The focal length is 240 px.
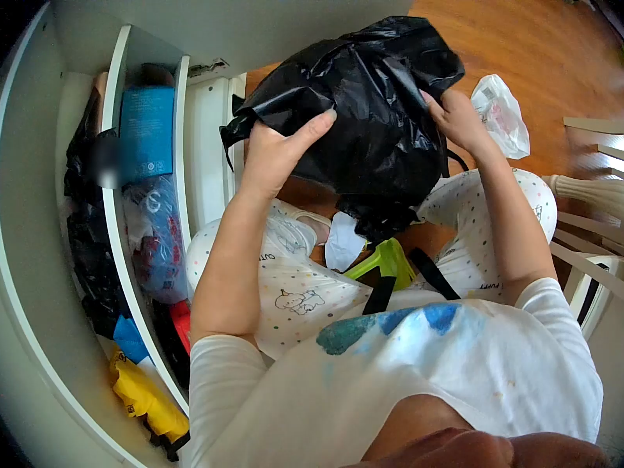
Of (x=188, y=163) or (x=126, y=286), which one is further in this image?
(x=188, y=163)

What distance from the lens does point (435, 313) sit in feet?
0.74

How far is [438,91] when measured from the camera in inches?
9.69

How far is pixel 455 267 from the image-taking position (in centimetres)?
35.5

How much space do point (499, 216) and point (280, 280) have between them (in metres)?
0.32

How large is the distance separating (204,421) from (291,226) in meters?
0.40

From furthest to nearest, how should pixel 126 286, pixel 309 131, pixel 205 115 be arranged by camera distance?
pixel 205 115
pixel 126 286
pixel 309 131

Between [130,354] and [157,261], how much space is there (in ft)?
0.71

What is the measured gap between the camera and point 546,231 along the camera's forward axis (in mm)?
228

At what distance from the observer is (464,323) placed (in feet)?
0.63

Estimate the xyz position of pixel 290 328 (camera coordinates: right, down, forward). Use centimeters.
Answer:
(-3.4, 14.4, 34.6)

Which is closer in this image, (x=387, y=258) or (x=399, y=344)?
(x=399, y=344)

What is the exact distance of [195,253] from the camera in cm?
32.2

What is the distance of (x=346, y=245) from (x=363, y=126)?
509 millimetres

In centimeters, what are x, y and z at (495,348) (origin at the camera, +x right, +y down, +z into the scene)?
(16.2, 10.1, 14.8)

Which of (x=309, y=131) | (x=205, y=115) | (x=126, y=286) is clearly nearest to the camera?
(x=309, y=131)

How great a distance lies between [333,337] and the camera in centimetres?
25.7

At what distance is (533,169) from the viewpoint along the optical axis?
0.55 meters

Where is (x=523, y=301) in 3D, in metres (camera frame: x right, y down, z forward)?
(0.252, 0.079, 0.195)

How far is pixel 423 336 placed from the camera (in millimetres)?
217

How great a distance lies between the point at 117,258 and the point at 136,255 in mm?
172

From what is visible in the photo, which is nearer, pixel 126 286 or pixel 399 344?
pixel 399 344

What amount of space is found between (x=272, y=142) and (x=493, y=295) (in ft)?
1.27
